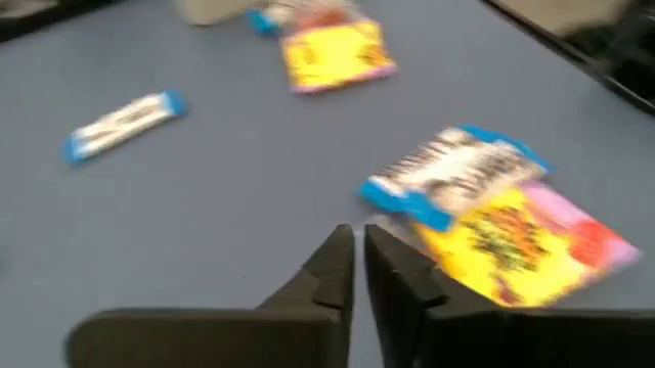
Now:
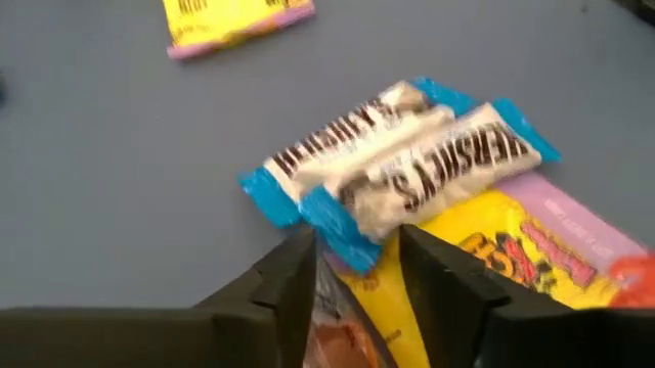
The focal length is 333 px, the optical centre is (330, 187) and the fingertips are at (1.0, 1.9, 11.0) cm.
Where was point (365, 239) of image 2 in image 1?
[442, 214]
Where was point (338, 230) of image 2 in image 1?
[425, 211]
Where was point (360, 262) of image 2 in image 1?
[440, 225]
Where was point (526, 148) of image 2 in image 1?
[533, 166]
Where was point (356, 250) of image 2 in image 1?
[437, 220]
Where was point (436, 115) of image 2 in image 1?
[478, 147]
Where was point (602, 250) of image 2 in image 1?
[570, 217]
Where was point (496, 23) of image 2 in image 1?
[519, 88]
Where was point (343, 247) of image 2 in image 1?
[428, 219]
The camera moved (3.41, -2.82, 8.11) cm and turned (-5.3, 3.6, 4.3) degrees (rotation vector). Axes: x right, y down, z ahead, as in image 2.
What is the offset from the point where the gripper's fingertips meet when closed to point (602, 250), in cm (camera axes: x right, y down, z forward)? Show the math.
In image 1: (570, 217)
Lens distortion: small
Corrected for the turn = (570, 217) rotated by (5.3, -3.6, -4.3) degrees = (540, 169)
Disparity in y = 169 − 250 = -81 px
Pixels from centre = 169 − 187 = -18 px
Depth = (focal length × move down − pixels from centre × move ahead) / disparity = (333 × (-2.82) − (-18) × 8.11) / (-81) = (-939.06 − (-145.98)) / (-81) = -793.08 / (-81) = 9.8 cm
Right of the camera = (x − centre x) × depth / focal length = (602 − 330) × 9.8 / 333 = 8.0 cm
Down from the camera = (y − centre y) × depth / focal length = (250 − 187) × 9.8 / 333 = 1.9 cm
From the fingertips = (right, down, depth) − fingertips = (8.0, 1.9, 9.8) − (1.0, 1.9, 11.0) = (7.0, 0.0, -1.2) cm
Would the fingertips close on that exact spot? no
